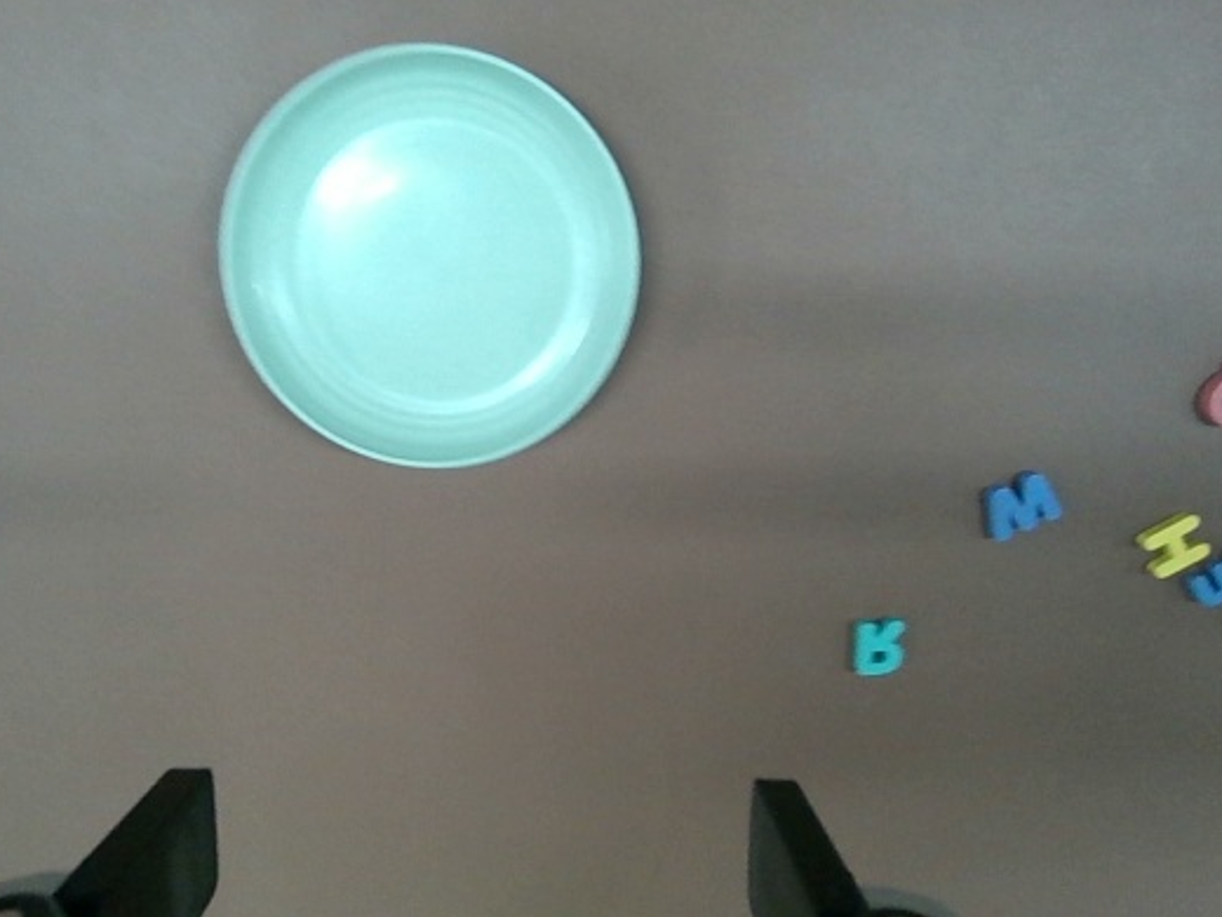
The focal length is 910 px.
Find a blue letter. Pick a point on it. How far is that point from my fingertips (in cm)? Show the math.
Where the fingertips would meet: pixel (483, 822), depth ≈ 16.4 cm
Blue letter: pixel (1021, 504), depth ≈ 51.0 cm
Ahead = object depth - fingertip depth = 51.0 - 16.4 = 34.6 cm
Right of the fingertips ≈ 28.1 cm
Down from the fingertips ≈ -4.7 cm
Total distance = √(ahead² + right² + down²) = √(34.6² + 28.1² + (-4.7)²) = 44.8 cm
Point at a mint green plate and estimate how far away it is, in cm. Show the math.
Location: (431, 226)
Opposite edges: (428, 45), (428, 464)
Apparent span = 464 - 45 = 419 px
Actual span ≈ 19.9 cm
Depth = focal length · actual span / apparent span = 910 · 19.9 / 419 = 43.2 cm
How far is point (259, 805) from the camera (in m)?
0.548
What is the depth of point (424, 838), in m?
0.560
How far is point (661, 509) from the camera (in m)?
0.507
